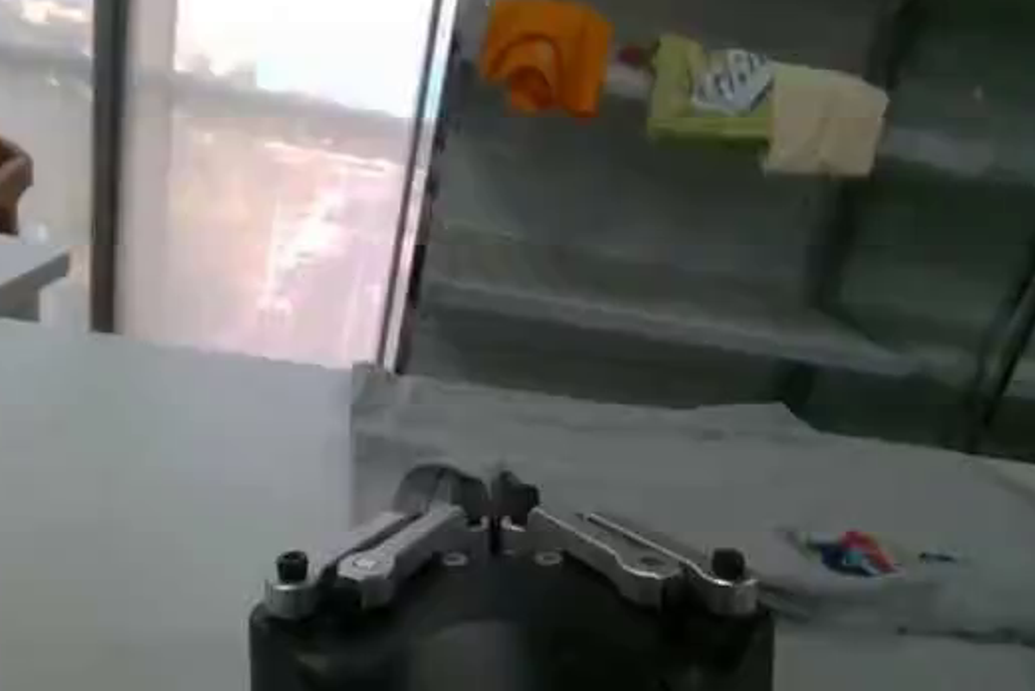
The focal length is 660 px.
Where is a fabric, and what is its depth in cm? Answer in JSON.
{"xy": [548, 46], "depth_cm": 92.9}
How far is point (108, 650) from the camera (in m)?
0.235
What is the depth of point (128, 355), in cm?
45.8
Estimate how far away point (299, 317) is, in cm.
168.8
